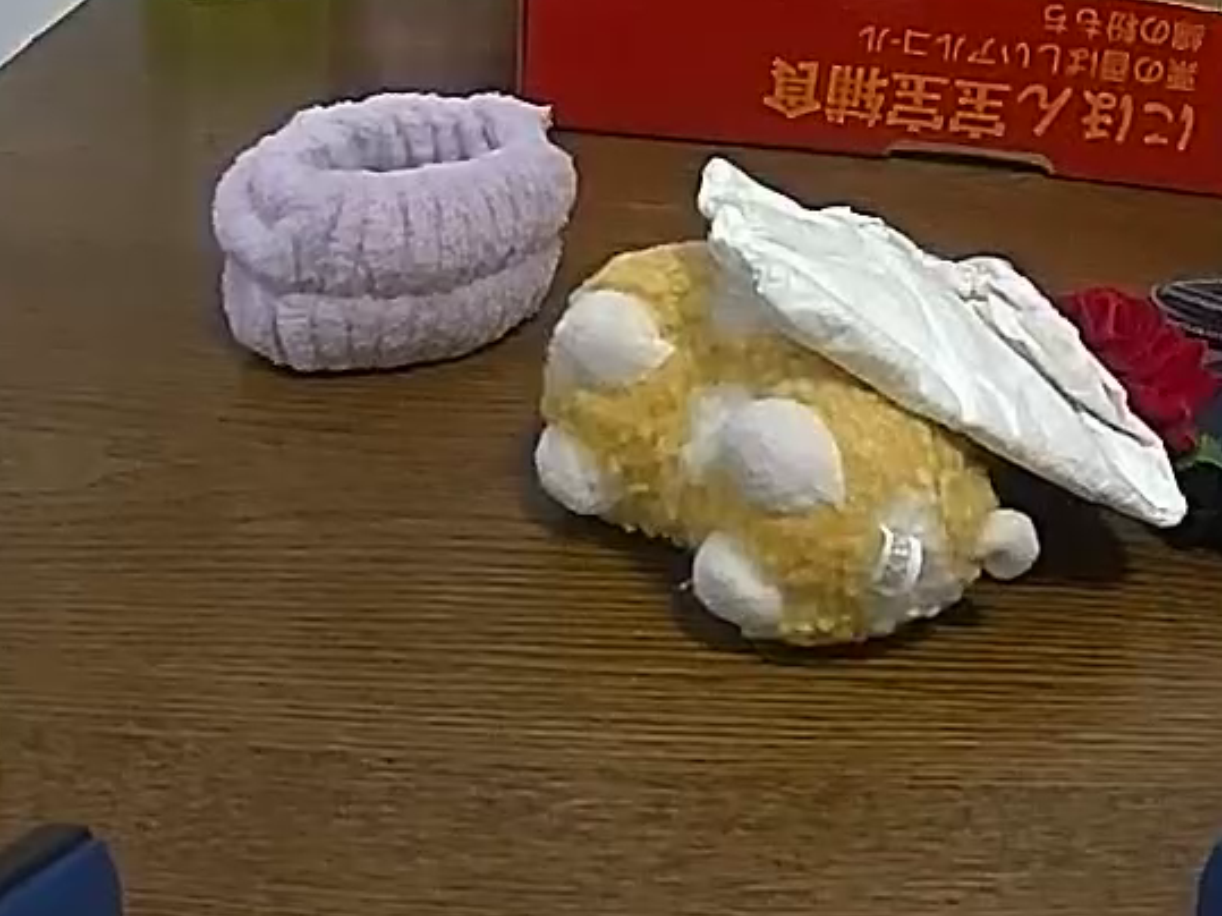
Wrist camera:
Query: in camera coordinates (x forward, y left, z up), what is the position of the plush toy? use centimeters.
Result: 29.9, -2.2, -1.0
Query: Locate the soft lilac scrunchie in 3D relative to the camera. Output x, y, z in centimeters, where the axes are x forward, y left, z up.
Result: 38.9, 6.2, 4.4
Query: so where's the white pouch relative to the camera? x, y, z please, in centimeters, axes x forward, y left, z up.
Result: 31.9, -5.4, 1.5
